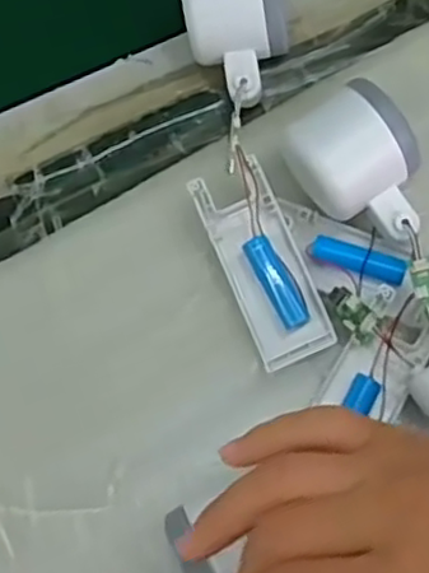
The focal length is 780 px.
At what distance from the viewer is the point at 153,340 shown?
0.41 m

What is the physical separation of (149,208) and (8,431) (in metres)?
0.13

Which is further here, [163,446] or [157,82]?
[157,82]

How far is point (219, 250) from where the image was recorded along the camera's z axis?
409 mm

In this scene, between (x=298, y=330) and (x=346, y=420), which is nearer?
(x=346, y=420)

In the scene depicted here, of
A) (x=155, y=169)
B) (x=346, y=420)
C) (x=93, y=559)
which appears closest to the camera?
(x=346, y=420)

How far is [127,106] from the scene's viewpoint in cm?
45.1

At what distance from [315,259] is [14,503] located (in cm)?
18.4

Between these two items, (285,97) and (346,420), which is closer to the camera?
(346,420)

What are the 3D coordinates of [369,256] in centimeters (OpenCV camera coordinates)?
(8.0, -1.6, 40.0)

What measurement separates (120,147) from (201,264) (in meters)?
0.09

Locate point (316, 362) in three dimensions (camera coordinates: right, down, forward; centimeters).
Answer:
(5.1, 3.8, 39.6)

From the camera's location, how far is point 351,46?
44.8 centimetres

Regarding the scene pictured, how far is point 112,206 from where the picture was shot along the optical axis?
0.43 meters

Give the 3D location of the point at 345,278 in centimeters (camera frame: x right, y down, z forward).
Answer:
(6.7, -0.4, 39.6)

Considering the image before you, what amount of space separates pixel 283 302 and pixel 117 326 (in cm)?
8.6

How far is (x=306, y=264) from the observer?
40.3 cm

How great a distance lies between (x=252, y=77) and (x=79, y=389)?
7.34 inches

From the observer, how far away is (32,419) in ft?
1.34

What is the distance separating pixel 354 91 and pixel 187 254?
0.396 ft

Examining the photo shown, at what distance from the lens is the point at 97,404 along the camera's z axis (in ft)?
1.33

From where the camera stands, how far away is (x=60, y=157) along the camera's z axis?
0.45 meters

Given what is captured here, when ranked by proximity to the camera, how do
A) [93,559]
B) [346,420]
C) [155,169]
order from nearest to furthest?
[346,420]
[93,559]
[155,169]
